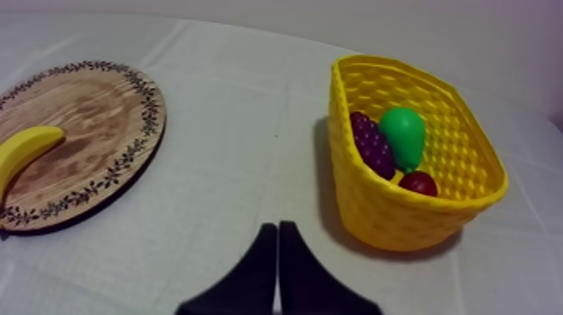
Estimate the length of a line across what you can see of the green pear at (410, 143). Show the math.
Physical size ≈ 7.7 cm
Opposite edges: (393, 108), (420, 163)
Apparent size = √((420 - 393)² + (163 - 108)²) = 61 px
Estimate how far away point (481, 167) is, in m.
0.309
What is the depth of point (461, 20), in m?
0.549
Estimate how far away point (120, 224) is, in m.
0.275
